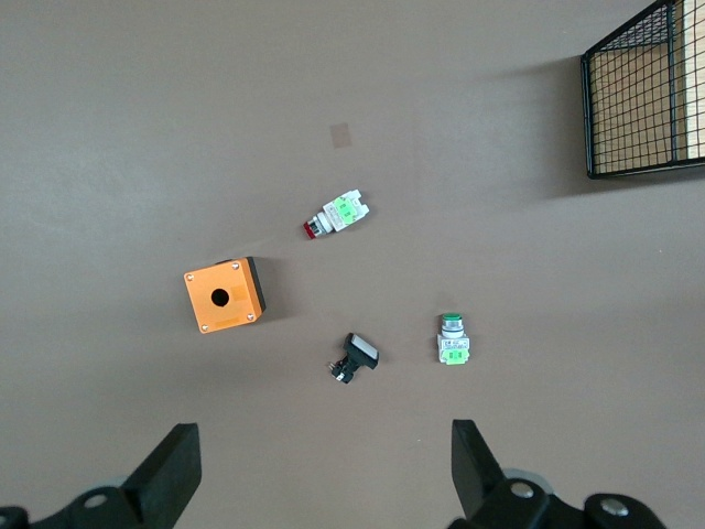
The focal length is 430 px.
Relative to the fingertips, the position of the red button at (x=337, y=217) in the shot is higher.
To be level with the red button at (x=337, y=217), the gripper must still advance 15.1 inches.
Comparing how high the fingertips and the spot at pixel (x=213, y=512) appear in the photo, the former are higher.
